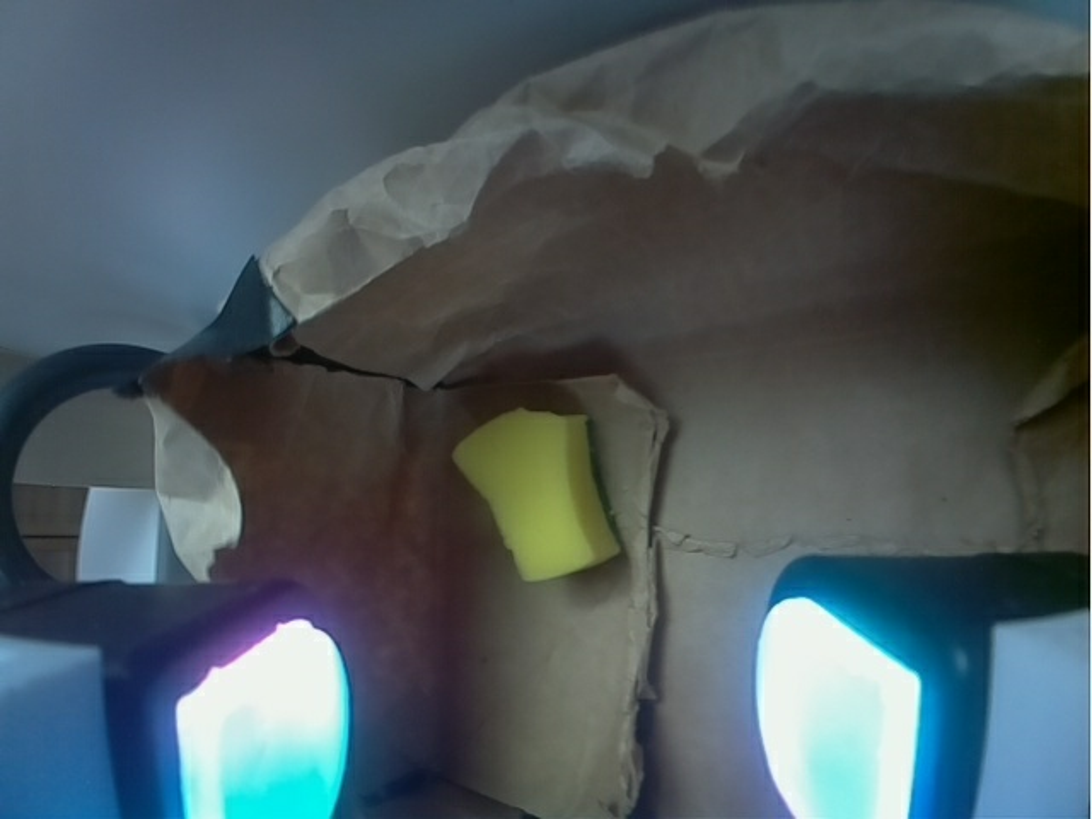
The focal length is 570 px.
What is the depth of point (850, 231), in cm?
16.3
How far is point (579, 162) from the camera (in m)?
0.095
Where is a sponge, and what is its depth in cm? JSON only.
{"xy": [524, 459], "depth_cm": 19.9}
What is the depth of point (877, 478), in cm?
17.4
